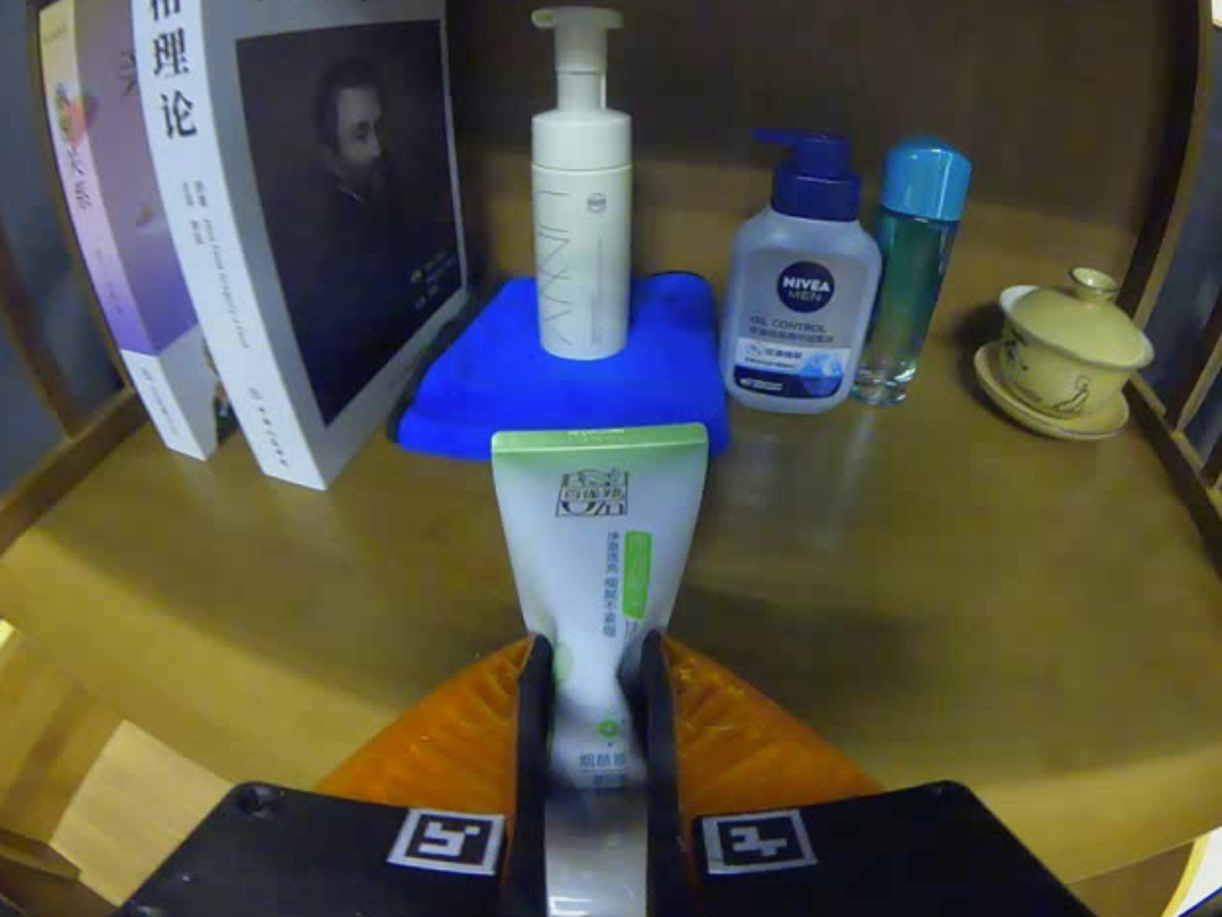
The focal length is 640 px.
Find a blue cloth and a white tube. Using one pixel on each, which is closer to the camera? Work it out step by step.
Blue cloth: pixel (500, 386), depth ≈ 26.1 cm
White tube: pixel (597, 485), depth ≈ 14.0 cm
Compare the depths: 14.0 < 26.1
Closer: white tube
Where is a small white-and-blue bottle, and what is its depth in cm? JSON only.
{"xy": [805, 258], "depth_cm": 23.0}
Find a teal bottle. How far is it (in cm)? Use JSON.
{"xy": [929, 170], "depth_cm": 21.0}
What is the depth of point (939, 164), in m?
0.207
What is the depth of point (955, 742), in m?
0.141
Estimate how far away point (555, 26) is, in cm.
21.3
